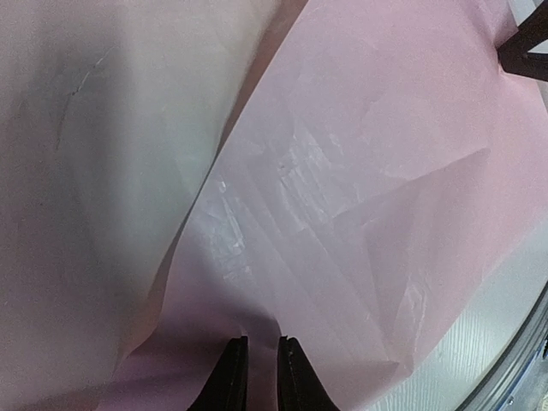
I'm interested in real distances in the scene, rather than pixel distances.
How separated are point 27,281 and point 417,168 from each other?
0.163m

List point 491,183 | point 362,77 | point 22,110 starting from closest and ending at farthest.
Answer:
point 22,110 < point 362,77 < point 491,183

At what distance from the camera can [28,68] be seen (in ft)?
0.213

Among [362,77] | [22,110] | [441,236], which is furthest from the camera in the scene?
[441,236]

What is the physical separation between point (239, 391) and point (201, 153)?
69 millimetres

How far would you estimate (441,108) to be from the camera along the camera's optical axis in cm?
13.6

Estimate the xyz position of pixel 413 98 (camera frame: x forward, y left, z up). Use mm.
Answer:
(126, -72, 50)

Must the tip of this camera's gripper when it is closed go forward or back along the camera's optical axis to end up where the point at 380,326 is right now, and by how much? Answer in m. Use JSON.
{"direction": "forward", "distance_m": 0.027}

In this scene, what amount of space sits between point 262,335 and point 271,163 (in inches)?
2.41

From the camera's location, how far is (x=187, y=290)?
0.088 metres

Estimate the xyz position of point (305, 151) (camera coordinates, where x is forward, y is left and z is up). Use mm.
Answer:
(103, -14, 18)

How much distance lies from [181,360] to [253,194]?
2.45 inches

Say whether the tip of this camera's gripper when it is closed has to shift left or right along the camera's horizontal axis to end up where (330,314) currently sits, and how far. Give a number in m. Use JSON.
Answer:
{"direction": "right", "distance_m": 0.025}

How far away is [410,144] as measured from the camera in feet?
0.408

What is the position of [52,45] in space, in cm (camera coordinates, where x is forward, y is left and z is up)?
(6.8, 6.9, 5.0)

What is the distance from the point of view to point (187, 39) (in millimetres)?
85

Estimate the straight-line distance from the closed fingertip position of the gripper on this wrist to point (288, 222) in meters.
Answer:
0.045

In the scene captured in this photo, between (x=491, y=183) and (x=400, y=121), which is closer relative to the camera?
(x=400, y=121)

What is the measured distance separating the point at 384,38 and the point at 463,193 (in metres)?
0.098

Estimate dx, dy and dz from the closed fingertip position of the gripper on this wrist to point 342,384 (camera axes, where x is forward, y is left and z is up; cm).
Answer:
(2.0, -3.5, -3.3)

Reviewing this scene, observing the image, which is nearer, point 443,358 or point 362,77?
point 362,77

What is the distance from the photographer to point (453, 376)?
156mm

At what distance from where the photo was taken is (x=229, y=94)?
0.091 meters

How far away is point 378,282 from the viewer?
11.8 centimetres

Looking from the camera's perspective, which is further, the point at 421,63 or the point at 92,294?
the point at 421,63

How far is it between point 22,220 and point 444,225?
0.184m

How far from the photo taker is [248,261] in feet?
0.313
